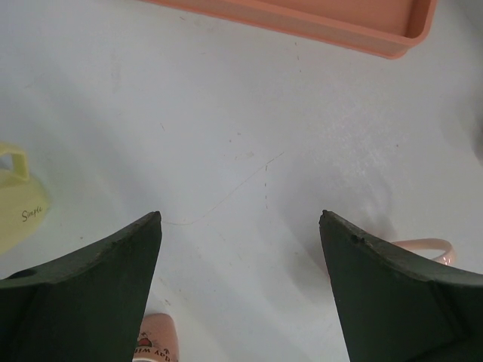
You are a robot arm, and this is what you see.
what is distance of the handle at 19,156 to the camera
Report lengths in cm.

Roughly 26.9 cm from the viewpoint.

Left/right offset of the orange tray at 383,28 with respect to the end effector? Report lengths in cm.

About 15.4 cm right, I think.

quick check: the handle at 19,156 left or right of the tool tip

The handle at 19,156? left.

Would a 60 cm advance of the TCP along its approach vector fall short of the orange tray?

no

